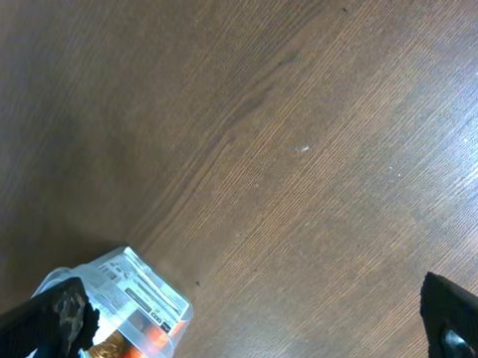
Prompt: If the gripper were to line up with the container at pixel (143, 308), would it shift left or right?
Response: Left.

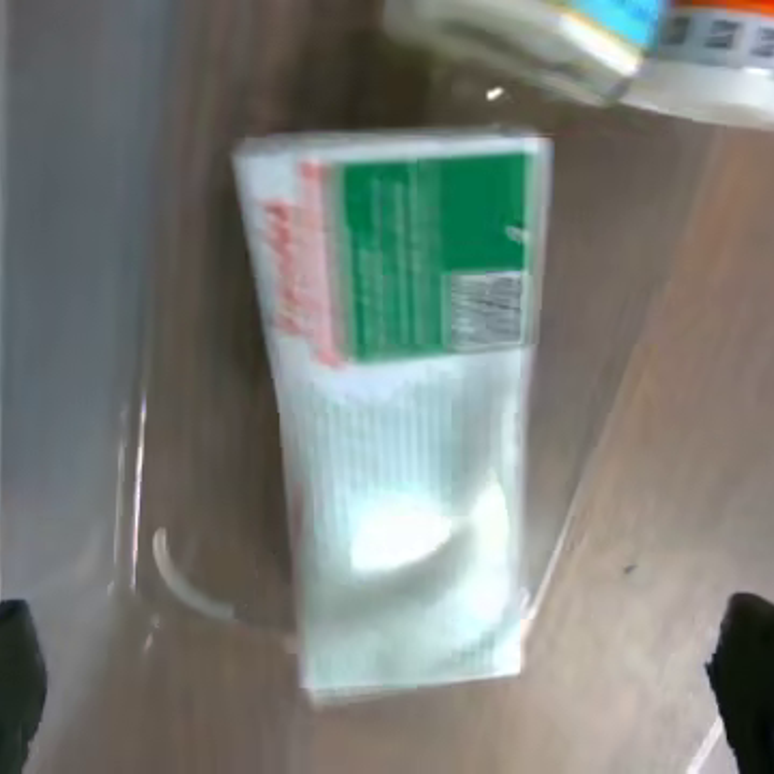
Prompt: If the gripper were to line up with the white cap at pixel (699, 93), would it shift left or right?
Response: Right.

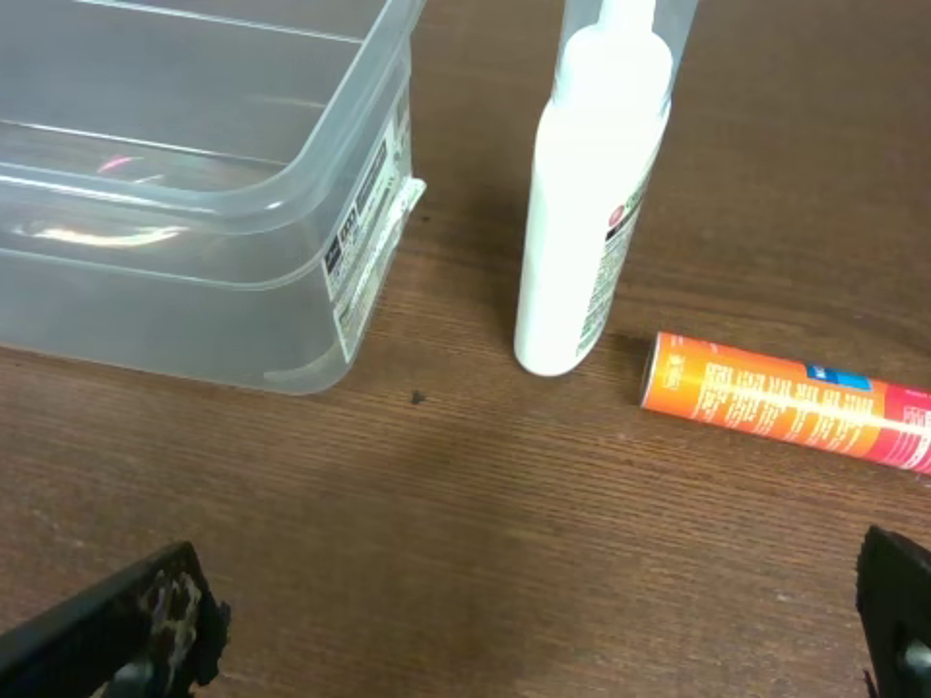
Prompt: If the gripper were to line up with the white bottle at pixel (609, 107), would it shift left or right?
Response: Right.

